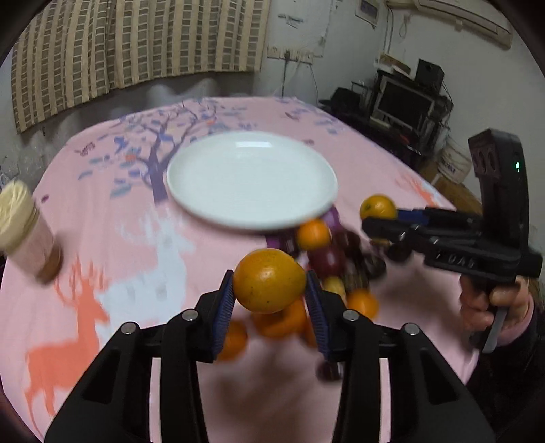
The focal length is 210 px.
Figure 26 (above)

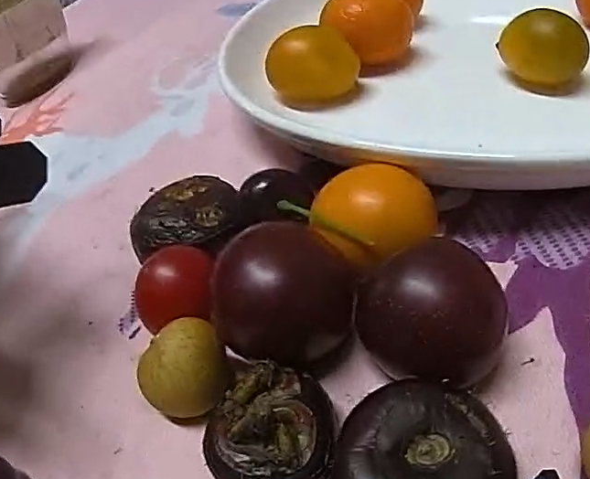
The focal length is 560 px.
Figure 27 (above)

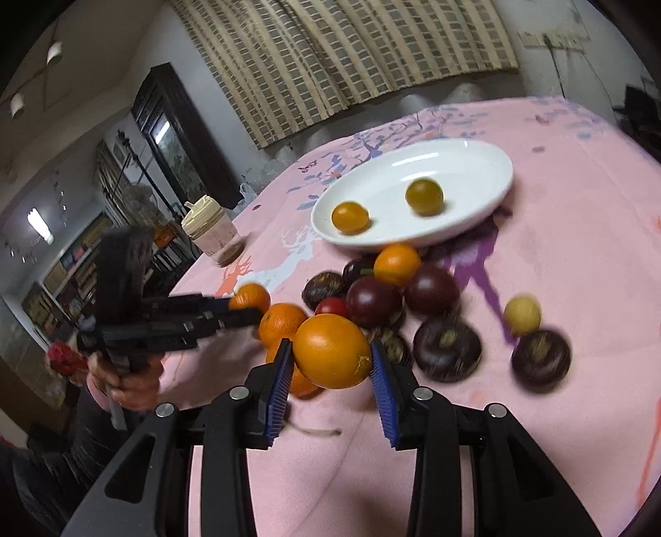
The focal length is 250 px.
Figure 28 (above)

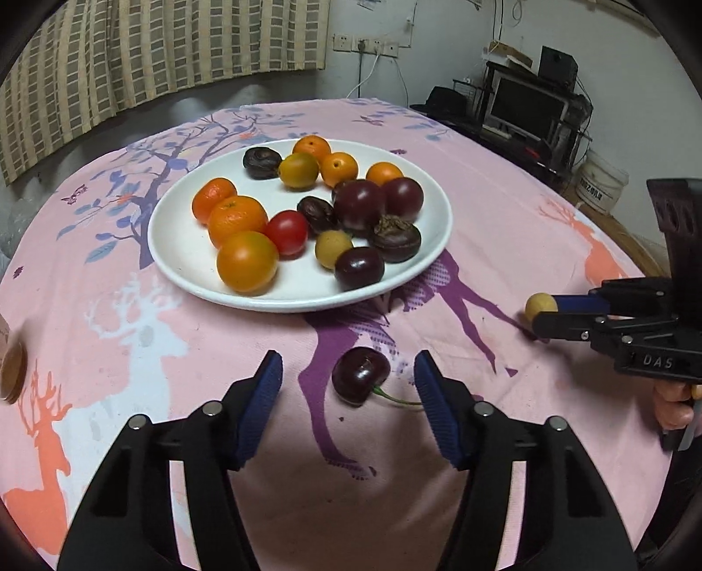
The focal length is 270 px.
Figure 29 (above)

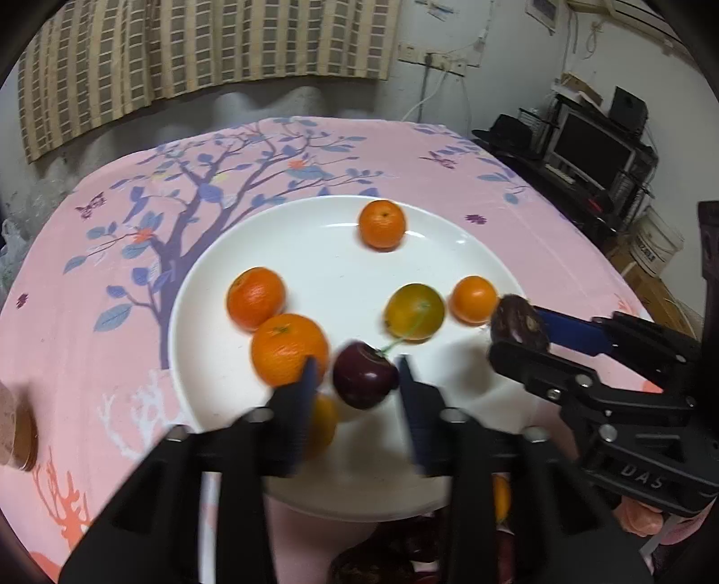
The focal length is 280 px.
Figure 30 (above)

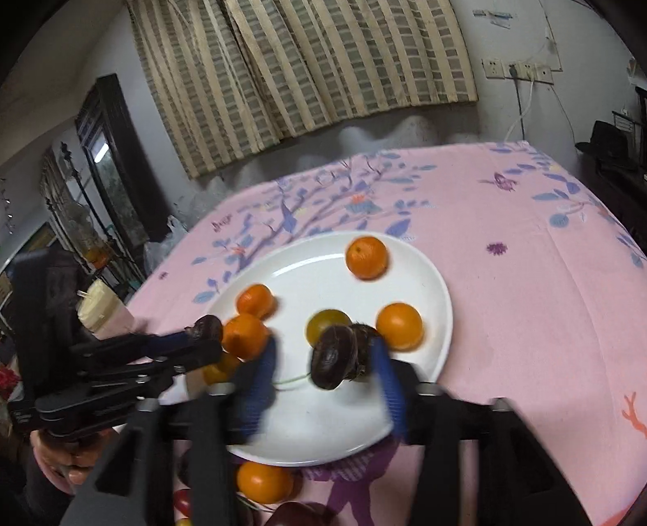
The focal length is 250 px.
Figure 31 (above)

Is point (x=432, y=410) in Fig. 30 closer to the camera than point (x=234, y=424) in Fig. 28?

No.

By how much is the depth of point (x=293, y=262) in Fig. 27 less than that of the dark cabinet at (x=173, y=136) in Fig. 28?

113.5 centimetres.

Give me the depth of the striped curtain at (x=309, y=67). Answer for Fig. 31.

76.0 centimetres.

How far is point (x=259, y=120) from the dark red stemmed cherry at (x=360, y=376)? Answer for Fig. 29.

53.9 centimetres.

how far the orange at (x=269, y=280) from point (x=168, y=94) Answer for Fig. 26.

116.2 centimetres.

